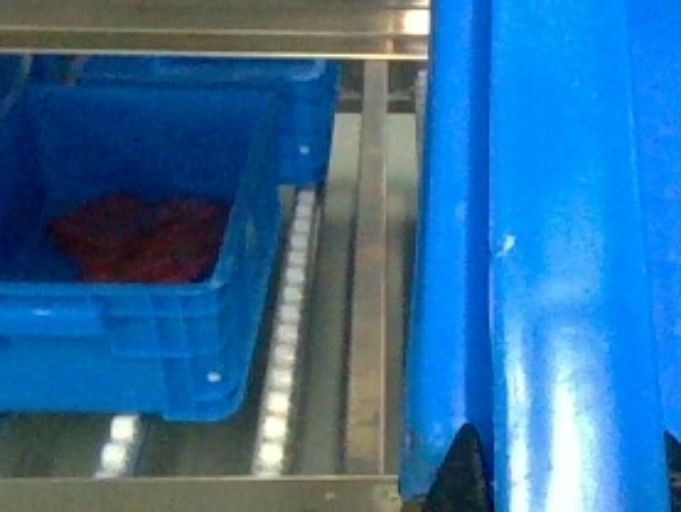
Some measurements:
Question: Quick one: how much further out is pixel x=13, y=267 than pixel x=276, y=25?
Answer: 65.0 cm

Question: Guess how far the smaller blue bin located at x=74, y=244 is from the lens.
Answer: 122.0 cm

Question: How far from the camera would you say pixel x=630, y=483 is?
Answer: 8.1 cm

